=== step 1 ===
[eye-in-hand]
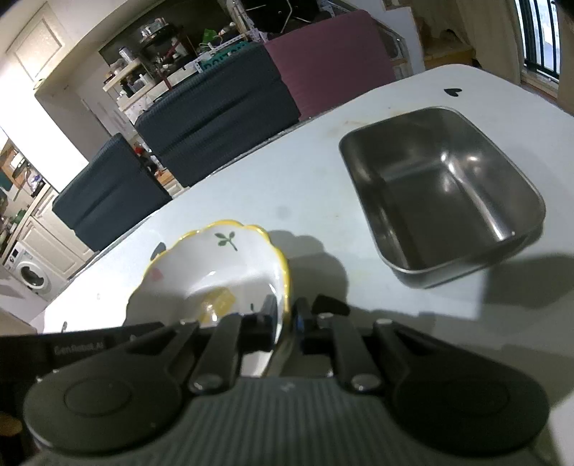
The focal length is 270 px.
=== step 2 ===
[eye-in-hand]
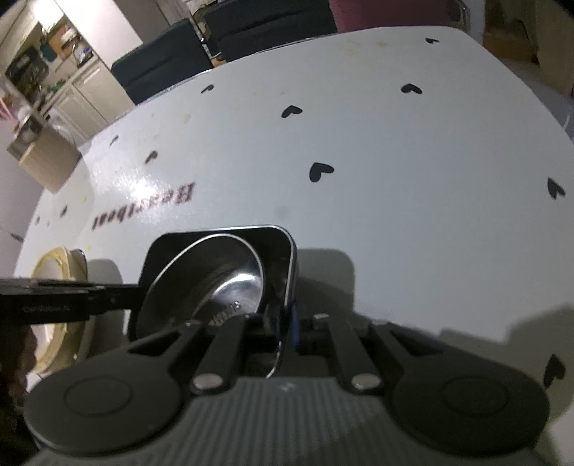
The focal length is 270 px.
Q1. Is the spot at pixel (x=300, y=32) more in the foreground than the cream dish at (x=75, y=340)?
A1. no

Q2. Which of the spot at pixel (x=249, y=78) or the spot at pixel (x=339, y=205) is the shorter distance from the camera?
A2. the spot at pixel (x=339, y=205)

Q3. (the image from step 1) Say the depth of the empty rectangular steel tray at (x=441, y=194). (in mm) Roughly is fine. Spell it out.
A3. one hundred ninety-one millimetres

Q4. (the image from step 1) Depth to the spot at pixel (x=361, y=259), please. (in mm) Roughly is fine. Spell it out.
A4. one hundred ninety-two millimetres

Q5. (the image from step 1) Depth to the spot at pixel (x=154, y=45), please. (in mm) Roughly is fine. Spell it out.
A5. one thousand one hundred ninety-four millimetres

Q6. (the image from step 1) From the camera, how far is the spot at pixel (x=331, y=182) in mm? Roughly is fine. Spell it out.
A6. two hundred fifty-five millimetres

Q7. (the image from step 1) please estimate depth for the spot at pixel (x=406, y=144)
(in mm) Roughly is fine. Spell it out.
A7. two hundred four millimetres

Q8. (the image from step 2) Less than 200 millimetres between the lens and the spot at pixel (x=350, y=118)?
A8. no

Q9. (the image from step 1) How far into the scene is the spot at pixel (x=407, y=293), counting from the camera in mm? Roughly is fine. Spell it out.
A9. one hundred sixty-two millimetres

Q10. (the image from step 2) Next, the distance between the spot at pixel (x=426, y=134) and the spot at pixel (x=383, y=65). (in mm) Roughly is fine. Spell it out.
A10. one hundred fifty-nine millimetres

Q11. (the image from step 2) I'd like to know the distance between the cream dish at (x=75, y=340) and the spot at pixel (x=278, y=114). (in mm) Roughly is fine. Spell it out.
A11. three hundred twenty-six millimetres

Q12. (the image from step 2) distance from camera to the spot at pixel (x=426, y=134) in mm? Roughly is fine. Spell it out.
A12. two hundred twenty-two millimetres

